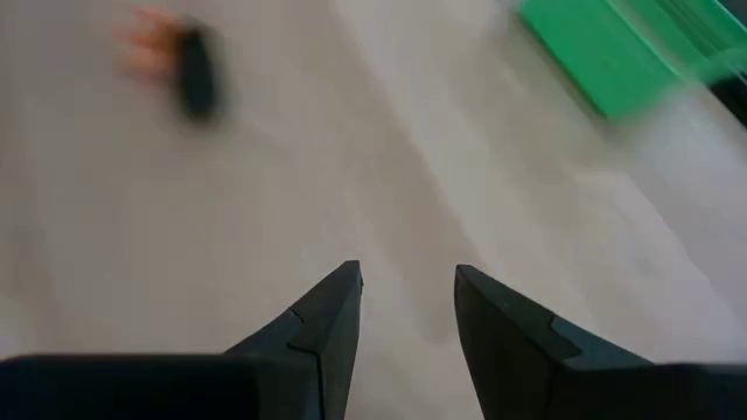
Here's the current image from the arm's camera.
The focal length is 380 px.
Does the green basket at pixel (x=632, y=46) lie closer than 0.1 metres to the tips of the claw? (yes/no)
no
